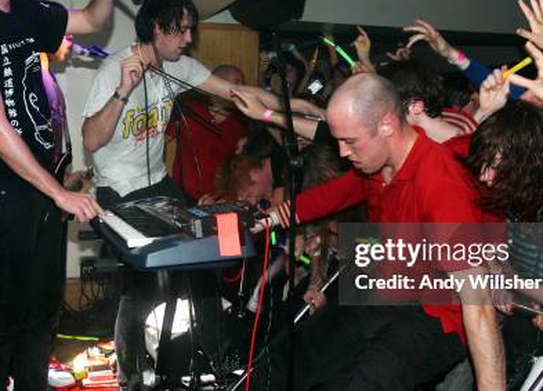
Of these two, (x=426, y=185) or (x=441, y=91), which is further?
(x=441, y=91)

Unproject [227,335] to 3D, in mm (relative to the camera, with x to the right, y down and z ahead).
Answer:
(-228, 714, 3100)

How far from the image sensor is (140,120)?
2956mm

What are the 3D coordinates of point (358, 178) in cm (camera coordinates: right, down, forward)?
(35, -7, 241)

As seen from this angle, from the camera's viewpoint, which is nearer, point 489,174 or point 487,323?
point 487,323

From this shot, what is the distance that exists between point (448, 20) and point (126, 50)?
4.76 meters

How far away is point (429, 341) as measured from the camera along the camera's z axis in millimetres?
1908

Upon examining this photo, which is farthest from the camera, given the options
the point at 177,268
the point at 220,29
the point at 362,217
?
the point at 220,29

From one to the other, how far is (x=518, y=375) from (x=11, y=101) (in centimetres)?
205

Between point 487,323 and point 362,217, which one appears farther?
point 362,217

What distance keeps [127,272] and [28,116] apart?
763mm

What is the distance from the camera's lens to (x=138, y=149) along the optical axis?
2.98 meters

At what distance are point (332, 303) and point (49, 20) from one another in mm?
1646

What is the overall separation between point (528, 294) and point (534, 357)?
229 millimetres

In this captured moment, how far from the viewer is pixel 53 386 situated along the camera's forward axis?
335 cm

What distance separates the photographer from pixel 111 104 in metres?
2.57

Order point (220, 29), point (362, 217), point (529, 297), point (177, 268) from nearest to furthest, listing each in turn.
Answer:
point (177, 268), point (529, 297), point (362, 217), point (220, 29)

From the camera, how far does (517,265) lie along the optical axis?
2.03 metres

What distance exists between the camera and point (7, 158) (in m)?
2.05

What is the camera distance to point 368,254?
2307 millimetres

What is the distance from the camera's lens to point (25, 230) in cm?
225

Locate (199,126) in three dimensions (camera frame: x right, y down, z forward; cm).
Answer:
(-51, -49, 416)

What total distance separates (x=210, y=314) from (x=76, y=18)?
1.57 metres
